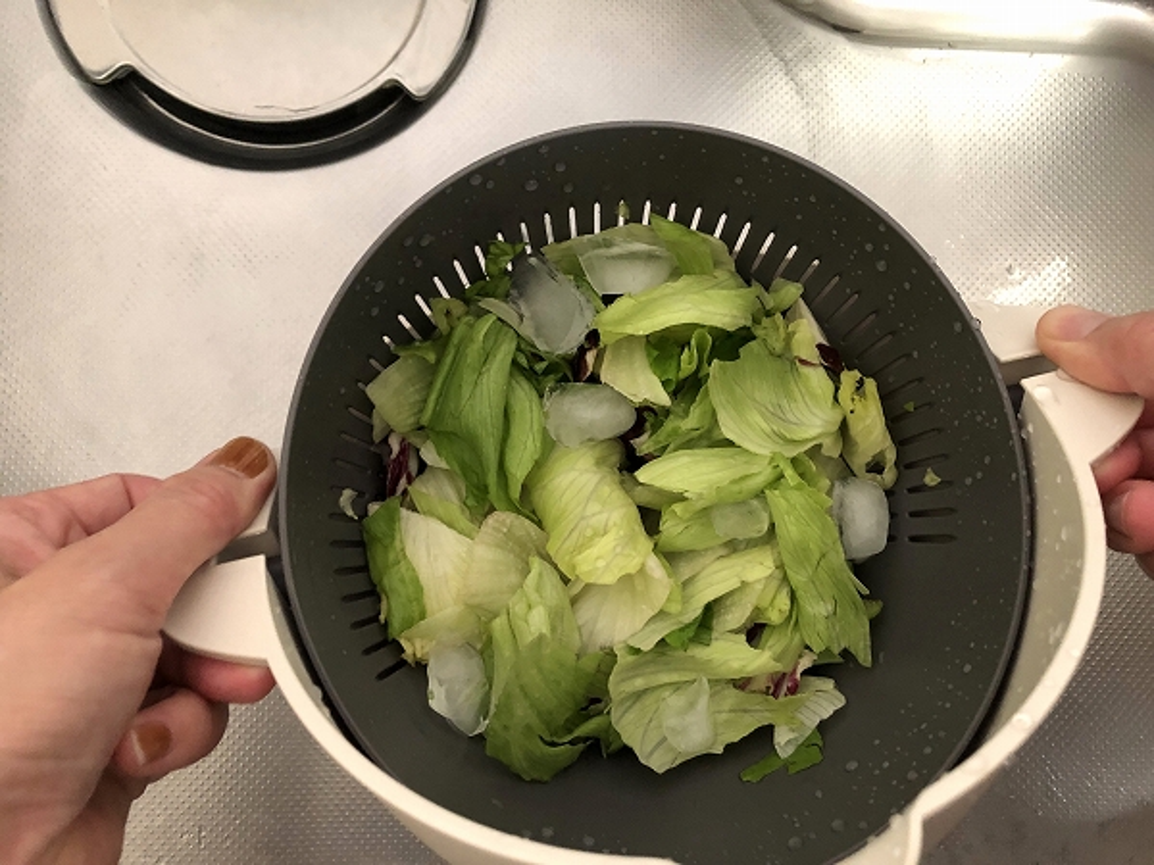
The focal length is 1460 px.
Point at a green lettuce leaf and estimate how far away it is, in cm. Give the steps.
Pixel: (537, 679)
Endpoints: (531, 779), (543, 562)
Size in the image = √((543 − 531)² + (779 − 562)²) = 217 px
Actual size ≈ 6.3 cm
Depth = focal length × actual size ÷ size in the image = 1460 × 6.3 ÷ 217 = 42.4 cm
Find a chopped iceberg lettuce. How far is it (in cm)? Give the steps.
Pixel: (626, 502)
Endpoints: (551, 248), (747, 779)
Size in the image = √((747 − 551)² + (779 − 248)²) = 566 px
Actual size ≈ 17.1 cm
Depth = focal length × actual size ÷ size in the image = 1460 × 17.1 ÷ 566 = 44.1 cm
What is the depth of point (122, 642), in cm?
37.4
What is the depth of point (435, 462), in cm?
45.2
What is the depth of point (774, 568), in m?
0.44
